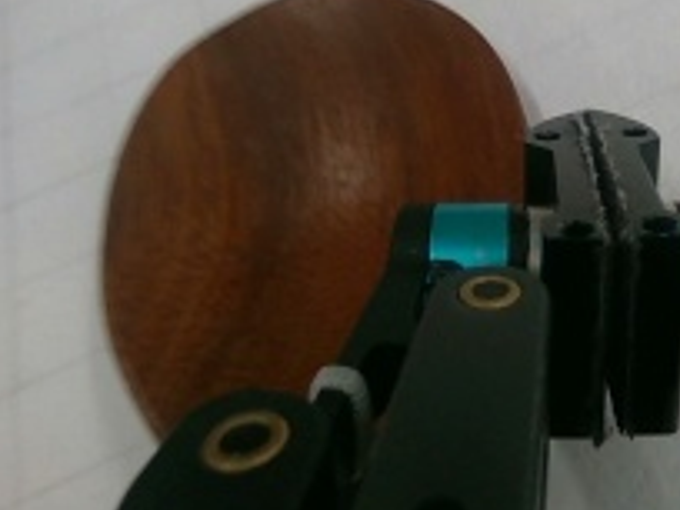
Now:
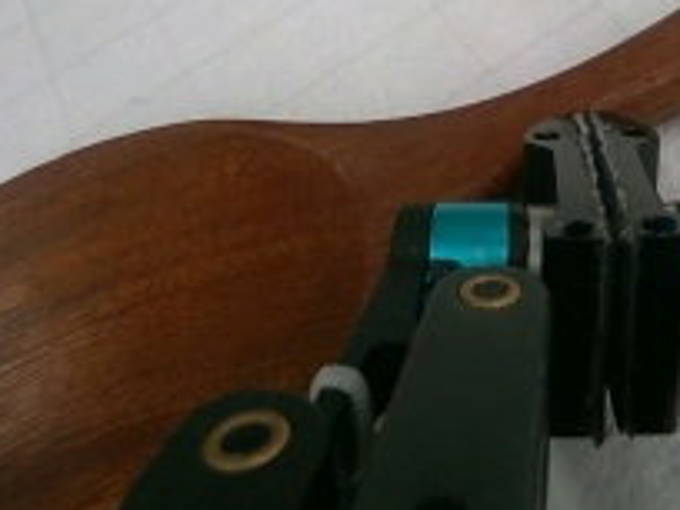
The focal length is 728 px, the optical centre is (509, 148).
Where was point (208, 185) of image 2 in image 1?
moved
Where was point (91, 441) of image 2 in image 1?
hidden
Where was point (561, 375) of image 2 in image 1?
on the gripper
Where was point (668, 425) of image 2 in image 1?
on the gripper
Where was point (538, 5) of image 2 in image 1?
out of view
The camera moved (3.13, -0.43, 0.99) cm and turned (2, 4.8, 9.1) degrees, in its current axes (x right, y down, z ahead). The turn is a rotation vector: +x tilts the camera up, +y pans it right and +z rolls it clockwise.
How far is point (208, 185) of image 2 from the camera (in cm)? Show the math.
Same point in image 1: it moved, so can't triangulate
Depth by eye ≈ 9.5 cm
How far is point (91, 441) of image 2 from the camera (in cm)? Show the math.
Same point in image 1: hidden, so can't triangulate
Depth by eye ≈ 8.2 cm
